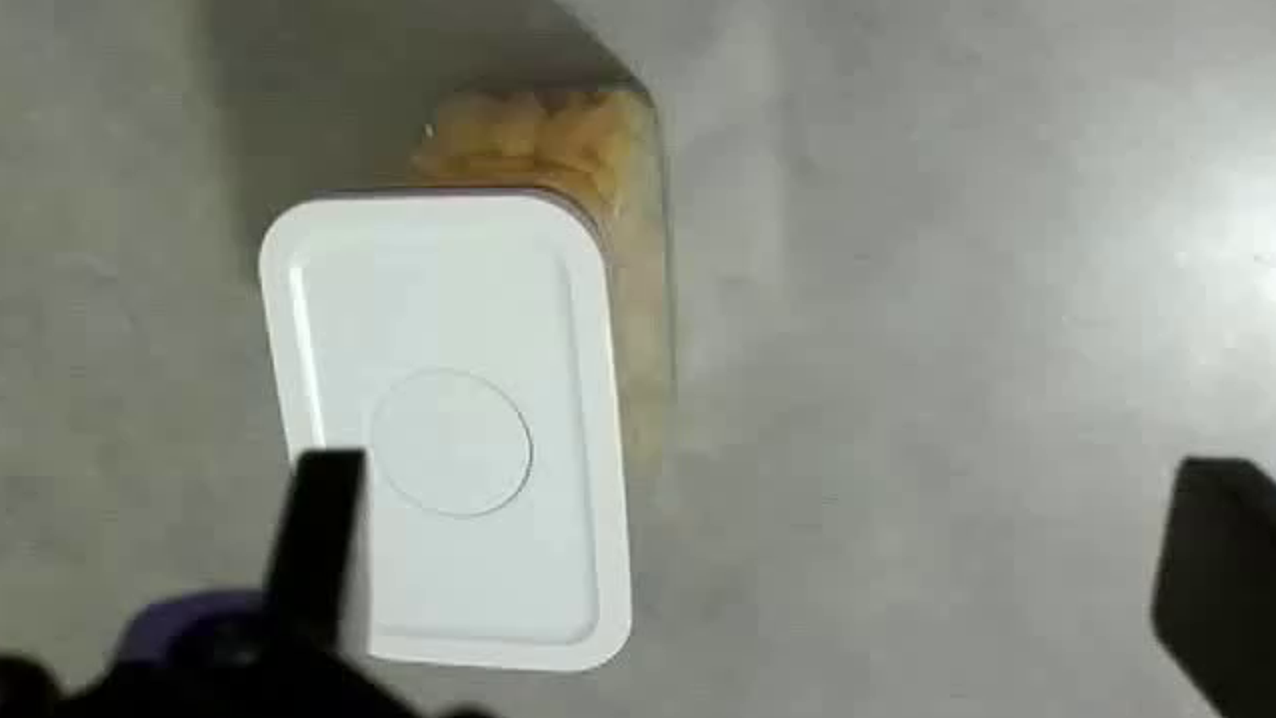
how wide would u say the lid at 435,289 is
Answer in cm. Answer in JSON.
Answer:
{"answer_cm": 10.4}
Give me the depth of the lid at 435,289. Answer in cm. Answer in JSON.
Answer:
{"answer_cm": 43.0}
